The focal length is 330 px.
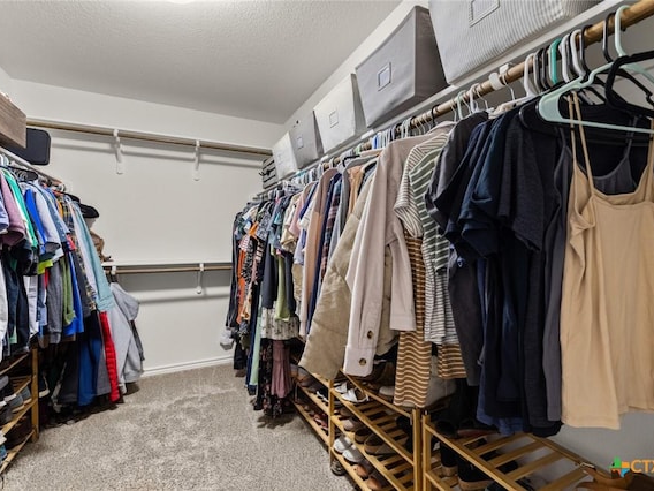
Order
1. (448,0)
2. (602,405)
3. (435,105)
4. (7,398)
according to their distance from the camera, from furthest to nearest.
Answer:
1. (7,398)
2. (435,105)
3. (448,0)
4. (602,405)

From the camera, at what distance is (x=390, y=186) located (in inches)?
37.3

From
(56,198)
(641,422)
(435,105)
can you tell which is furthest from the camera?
(56,198)

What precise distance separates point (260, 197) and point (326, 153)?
3.93 ft

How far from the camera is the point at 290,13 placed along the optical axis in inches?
71.1

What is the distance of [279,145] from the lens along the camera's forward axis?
2.63 meters

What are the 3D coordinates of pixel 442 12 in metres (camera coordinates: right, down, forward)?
(0.36, -0.71, 1.00)

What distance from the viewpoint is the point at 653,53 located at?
0.50m

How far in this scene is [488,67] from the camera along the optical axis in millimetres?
887

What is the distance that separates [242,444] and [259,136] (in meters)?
2.73

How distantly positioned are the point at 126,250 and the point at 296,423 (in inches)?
81.4

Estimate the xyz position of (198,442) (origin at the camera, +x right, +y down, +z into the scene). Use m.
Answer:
(-0.74, 1.14, 1.95)

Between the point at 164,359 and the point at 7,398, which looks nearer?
the point at 7,398

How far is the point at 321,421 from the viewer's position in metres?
1.91

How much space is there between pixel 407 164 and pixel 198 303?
283 centimetres

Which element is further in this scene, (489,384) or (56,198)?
(56,198)

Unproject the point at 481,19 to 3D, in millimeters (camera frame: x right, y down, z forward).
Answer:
(415, -605, 867)

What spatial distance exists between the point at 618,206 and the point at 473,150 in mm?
292

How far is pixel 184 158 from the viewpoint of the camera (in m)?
3.14

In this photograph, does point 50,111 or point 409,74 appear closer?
point 409,74

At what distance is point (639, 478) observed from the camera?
766 millimetres

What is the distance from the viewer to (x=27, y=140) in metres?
2.23

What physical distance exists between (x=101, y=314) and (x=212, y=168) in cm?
157
